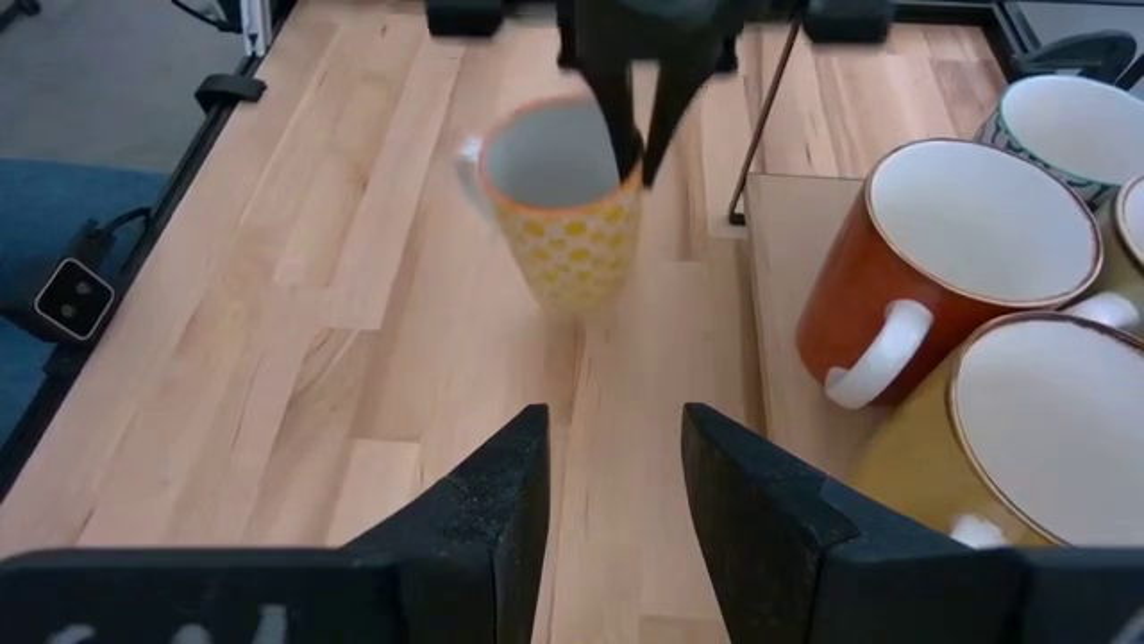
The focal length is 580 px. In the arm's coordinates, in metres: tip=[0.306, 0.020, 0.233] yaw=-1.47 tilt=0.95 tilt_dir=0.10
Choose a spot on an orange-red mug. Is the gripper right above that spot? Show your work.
Orange-red mug: pixel (939, 269)
Where the gripper would land: (589, 614)
Gap right in the picture ≈ 0.138 m
Gap up in the picture ≈ 0.103 m
Picture right, in the arm's axes = (cos(yaw), sin(yaw)) = (cos(-1.47), sin(-1.47)) = (0.101, -0.995)
Picture up, in the arm's axes = (-sin(yaw), cos(yaw)) = (0.995, 0.101)
Move = gap right · picture right + gap up · picture up = 0.138 · (0.101, -0.995) + 0.103 · (0.995, 0.101) = (0.116, -0.127) m
Target = tip + move = (0.306, 0.020) + (0.116, -0.127) = (0.422, -0.107) m
Distance to move = √(0.116² + (-0.127)²) = 0.172 m
Lined up (within 0.02 m)? 0.172 ≥ 0.02, so no
